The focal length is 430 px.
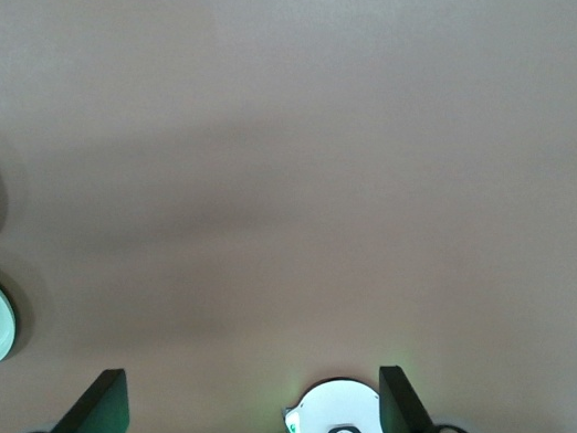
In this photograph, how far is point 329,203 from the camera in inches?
23.45

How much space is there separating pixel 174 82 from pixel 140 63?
45mm

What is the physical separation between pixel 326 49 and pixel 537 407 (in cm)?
69.3

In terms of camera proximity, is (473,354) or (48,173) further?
(473,354)

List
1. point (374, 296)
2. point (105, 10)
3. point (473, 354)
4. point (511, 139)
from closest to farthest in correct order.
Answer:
point (105, 10) → point (511, 139) → point (374, 296) → point (473, 354)

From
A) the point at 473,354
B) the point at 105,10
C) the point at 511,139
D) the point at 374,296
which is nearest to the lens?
the point at 105,10

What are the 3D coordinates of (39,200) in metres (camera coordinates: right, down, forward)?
(-0.349, -0.022, 0.591)

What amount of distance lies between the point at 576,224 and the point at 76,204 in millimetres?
709

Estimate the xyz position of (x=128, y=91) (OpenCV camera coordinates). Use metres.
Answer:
(-0.202, -0.159, 0.537)

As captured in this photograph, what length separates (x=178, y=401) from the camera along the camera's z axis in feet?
2.388

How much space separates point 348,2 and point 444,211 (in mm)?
303

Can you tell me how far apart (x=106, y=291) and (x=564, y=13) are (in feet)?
2.344

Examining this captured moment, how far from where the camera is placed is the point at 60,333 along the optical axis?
2.212 ft

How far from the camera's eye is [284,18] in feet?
1.666

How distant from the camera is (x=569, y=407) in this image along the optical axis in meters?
0.738

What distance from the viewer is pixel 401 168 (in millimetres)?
578

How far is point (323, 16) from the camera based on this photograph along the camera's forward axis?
50.7cm

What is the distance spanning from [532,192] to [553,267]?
0.429 feet

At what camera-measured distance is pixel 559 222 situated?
0.609 metres

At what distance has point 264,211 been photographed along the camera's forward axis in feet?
1.965

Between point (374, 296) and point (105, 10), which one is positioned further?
point (374, 296)

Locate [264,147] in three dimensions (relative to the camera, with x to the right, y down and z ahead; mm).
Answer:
(-32, -91, 565)
